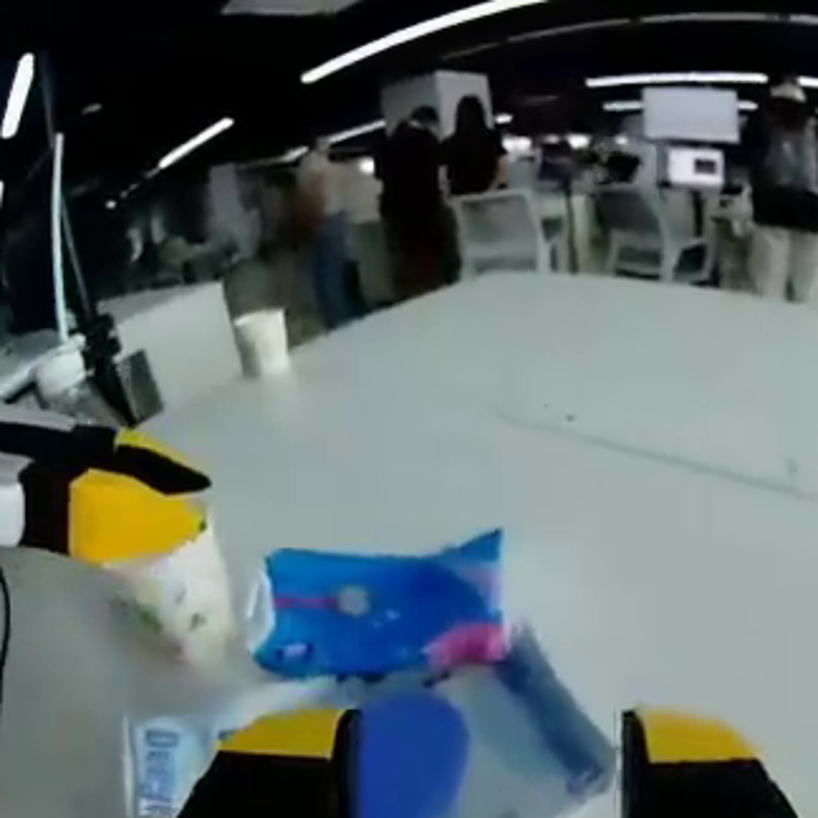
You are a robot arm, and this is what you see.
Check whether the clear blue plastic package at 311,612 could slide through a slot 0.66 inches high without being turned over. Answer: no
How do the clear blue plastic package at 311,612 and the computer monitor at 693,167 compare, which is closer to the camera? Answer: the clear blue plastic package
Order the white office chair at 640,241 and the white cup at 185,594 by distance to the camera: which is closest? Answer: the white cup
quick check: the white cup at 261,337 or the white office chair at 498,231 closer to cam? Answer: the white cup
